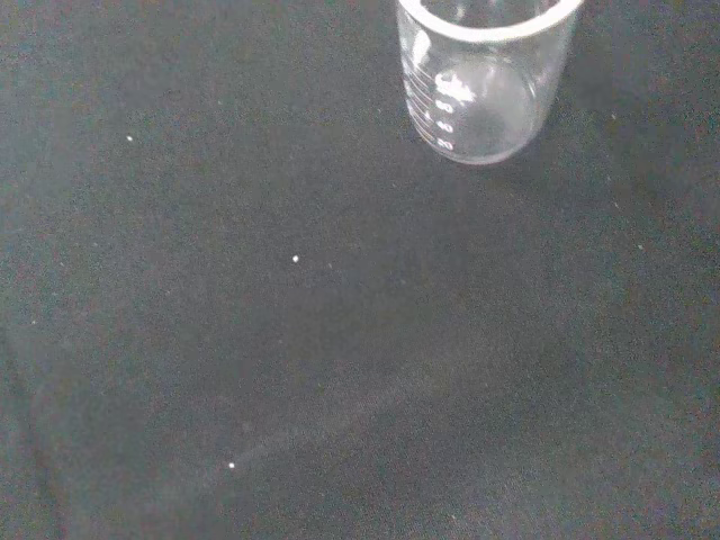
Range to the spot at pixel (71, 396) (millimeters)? ~243 mm
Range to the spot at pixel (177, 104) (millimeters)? ~274 mm
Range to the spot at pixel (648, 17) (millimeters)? ~261 mm
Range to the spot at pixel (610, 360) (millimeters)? ~225 mm
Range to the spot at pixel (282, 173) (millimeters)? ~259 mm
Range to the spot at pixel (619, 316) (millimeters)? ~229 mm
